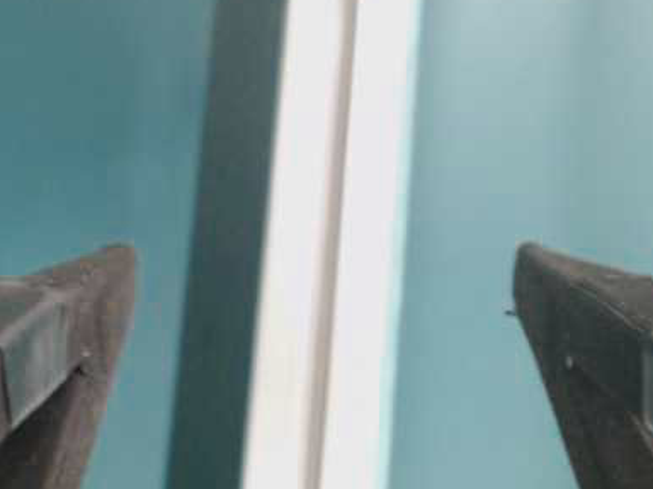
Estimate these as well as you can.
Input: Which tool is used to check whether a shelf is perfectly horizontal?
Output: A spirit level
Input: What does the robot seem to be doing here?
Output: Possibly lining up with a white strip
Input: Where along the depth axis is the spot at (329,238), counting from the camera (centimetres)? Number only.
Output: 29.5
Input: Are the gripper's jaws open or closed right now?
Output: The gripper is open, with a wide gap between its two jaws.
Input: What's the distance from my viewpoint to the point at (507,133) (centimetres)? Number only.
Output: 33.9
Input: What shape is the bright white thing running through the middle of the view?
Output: It is a long, straight, narrow strip.
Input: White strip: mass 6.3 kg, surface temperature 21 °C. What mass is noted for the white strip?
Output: 6.3 kg
